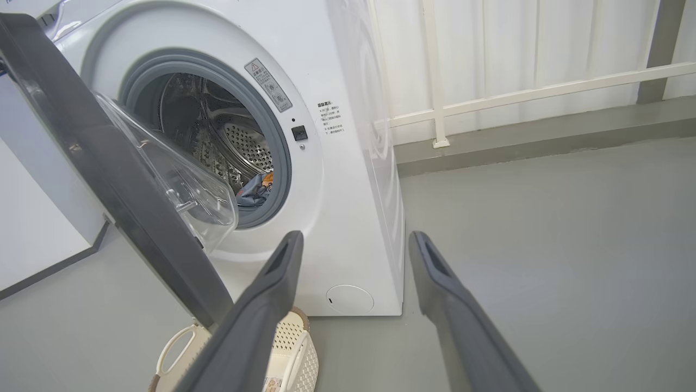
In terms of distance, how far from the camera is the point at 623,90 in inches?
40.47

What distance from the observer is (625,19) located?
2.860ft

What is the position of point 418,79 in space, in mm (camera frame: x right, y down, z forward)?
(285, -471, 1075)

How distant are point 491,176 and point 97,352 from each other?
1.430 m

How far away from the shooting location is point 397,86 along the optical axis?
110.0 centimetres

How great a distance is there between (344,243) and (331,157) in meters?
0.168

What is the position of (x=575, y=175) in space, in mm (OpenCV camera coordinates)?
(781, -67, 893)

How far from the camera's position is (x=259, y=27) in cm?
33.2

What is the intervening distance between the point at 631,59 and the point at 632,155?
371 mm

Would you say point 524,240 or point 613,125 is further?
point 613,125

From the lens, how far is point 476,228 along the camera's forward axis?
0.789 metres

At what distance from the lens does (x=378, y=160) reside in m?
0.507

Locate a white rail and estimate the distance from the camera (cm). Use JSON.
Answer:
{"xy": [544, 89], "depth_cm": 102.5}

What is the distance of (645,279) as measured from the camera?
502 millimetres

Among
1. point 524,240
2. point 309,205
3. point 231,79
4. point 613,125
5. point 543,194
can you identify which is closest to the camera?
point 231,79

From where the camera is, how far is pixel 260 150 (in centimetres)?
79.0

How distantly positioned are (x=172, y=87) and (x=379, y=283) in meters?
0.565

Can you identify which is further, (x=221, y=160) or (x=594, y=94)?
(x=594, y=94)
